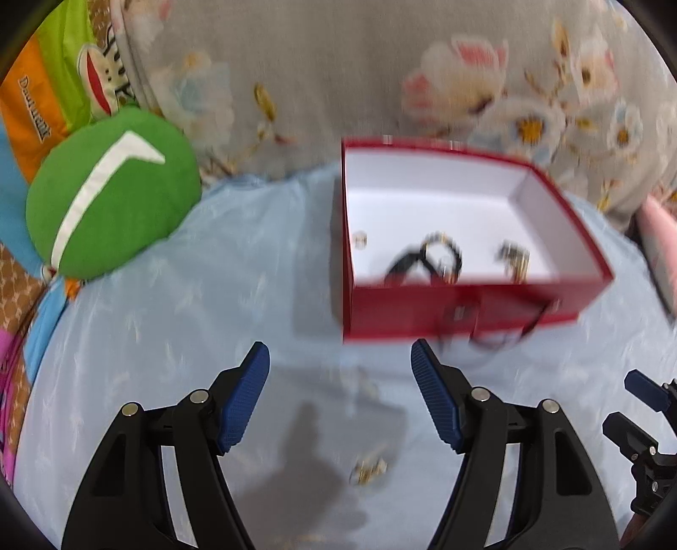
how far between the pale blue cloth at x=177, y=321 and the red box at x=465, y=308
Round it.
approximately 12 in
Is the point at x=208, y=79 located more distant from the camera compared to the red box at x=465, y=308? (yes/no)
yes
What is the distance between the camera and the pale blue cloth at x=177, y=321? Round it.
approximately 10 in
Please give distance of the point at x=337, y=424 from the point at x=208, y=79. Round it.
approximately 19 in
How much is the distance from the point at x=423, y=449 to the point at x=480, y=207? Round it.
approximately 14 in
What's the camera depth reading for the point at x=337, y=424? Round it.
approximately 7 in
